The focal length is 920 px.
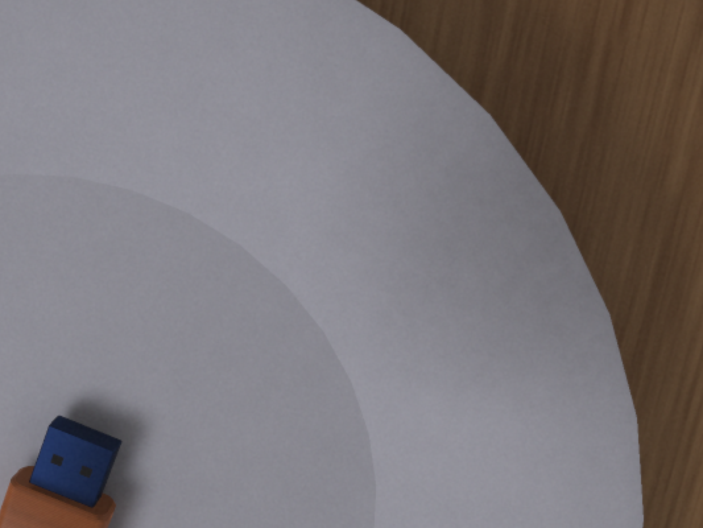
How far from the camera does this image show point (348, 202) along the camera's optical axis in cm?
14.3

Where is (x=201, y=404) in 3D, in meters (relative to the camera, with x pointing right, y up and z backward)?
(-0.026, -0.024, -0.160)

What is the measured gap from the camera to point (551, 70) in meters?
0.147

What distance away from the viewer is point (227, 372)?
0.520 feet

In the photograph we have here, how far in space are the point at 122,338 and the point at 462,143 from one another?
0.068 meters

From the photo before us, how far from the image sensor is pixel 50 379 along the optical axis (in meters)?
0.161

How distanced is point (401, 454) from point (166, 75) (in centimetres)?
7.3

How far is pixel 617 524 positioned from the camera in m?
0.146

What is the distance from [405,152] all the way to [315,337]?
0.037 meters

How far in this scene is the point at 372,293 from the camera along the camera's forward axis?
0.488ft

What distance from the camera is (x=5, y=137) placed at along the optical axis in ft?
0.488

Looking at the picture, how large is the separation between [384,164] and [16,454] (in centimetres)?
8.5

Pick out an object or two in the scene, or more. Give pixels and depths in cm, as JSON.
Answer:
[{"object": "plug", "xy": [52, 519], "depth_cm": 15.9}, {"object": "plate", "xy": [191, 296], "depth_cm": 15.6}]

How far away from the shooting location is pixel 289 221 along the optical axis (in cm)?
14.8

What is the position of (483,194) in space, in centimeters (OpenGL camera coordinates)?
(2.0, 1.0, -13.6)
